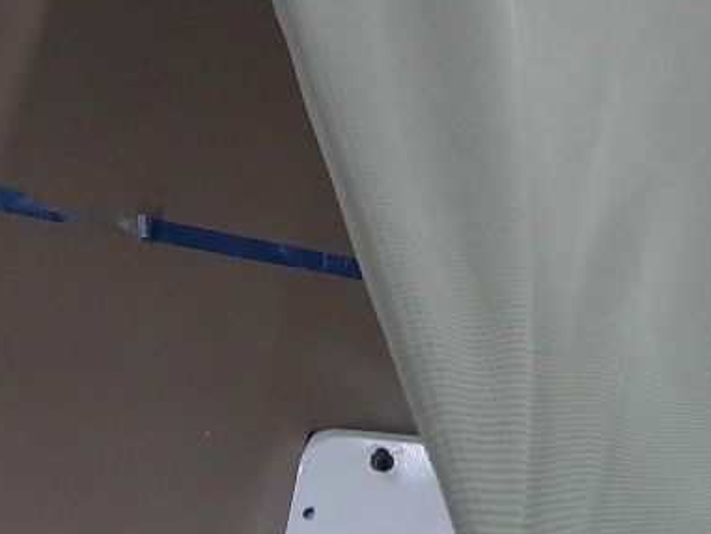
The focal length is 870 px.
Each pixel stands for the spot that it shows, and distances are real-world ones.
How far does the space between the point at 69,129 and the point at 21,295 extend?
0.076 meters

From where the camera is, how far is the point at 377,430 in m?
0.452

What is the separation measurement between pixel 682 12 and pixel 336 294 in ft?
0.743

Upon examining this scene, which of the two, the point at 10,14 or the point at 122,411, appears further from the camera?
the point at 122,411

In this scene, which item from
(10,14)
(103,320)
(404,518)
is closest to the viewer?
(10,14)

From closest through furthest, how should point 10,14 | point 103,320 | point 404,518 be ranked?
point 10,14, point 103,320, point 404,518

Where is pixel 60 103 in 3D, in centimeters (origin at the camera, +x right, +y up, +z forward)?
(-13.0, 7.2, 39.5)

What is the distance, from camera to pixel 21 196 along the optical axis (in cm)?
39.4

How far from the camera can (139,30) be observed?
401 mm

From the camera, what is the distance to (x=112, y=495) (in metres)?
0.417

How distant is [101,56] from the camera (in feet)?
1.305

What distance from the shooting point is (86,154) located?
40.1 centimetres

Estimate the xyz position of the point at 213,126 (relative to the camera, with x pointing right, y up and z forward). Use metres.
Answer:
(-0.067, 0.067, 0.417)

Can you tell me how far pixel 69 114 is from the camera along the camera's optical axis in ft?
1.302

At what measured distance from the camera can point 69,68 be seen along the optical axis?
39.4 centimetres

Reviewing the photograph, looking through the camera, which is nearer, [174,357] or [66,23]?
[66,23]

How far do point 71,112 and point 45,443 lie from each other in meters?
0.148

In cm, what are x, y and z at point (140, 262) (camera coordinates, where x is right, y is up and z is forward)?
(-9.9, 0.2, 41.4)

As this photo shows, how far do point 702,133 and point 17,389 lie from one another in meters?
0.342

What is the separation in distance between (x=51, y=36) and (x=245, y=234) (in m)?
0.122

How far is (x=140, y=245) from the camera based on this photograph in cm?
41.3

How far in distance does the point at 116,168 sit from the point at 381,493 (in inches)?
7.99
